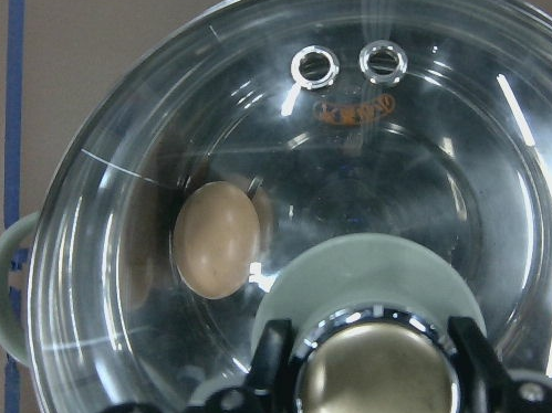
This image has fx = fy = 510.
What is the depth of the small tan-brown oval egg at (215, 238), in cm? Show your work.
Actual span ≈ 5.4 cm
Edges: (195, 291), (236, 187)
Span in the image = sqrt((236 - 195)^2 + (291 - 187)^2) = 112 px
Distance = focal length * actual span / span in the image = 510 * 5.4 / 112 = 24.6 cm
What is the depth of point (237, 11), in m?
0.198
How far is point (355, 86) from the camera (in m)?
0.255
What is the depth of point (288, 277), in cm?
16.1
